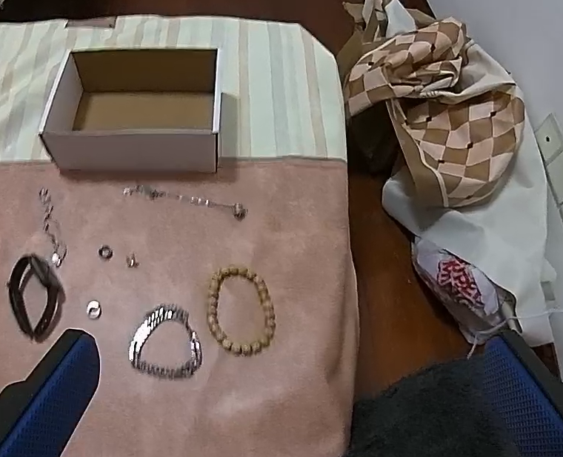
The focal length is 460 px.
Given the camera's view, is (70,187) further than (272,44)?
No

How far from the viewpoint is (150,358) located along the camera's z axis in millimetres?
387

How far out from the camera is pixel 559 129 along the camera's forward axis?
0.771 meters

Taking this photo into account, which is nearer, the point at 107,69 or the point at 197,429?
the point at 197,429

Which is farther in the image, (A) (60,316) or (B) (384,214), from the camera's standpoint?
(B) (384,214)

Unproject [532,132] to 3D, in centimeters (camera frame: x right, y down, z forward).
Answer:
(52.2, -19.3, 83.3)

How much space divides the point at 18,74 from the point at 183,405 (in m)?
0.455

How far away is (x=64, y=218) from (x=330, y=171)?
0.952 ft

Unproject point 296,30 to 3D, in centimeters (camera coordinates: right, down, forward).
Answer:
(2.0, -26.9, 58.3)

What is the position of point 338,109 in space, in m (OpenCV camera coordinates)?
(0.068, -0.144, 0.536)

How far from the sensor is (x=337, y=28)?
127.2 cm

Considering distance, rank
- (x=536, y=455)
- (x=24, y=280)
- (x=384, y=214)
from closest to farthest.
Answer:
1. (x=536, y=455)
2. (x=24, y=280)
3. (x=384, y=214)

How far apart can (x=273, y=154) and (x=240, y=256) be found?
12.6cm

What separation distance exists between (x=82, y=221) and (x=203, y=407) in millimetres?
219

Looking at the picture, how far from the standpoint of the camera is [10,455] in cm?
6.5

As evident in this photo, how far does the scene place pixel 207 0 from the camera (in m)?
1.264

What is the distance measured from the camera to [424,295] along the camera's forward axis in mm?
915

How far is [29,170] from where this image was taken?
0.452 metres

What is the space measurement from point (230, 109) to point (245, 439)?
358 millimetres

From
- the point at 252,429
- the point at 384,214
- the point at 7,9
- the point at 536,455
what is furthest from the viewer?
the point at 7,9

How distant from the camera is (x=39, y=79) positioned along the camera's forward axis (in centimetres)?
48.9

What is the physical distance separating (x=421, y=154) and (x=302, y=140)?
0.366 metres

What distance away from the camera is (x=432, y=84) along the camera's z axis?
2.750 feet
